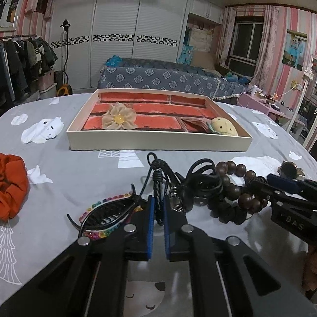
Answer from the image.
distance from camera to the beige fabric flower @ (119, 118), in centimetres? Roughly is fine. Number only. 26
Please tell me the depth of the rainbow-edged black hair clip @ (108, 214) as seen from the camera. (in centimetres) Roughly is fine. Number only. 12
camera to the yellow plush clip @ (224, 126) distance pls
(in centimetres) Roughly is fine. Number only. 25
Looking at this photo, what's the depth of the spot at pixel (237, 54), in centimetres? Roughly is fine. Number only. 245
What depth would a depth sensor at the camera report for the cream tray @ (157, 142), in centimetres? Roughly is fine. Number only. 23
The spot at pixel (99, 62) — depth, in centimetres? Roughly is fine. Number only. 258
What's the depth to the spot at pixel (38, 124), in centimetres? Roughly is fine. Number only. 25
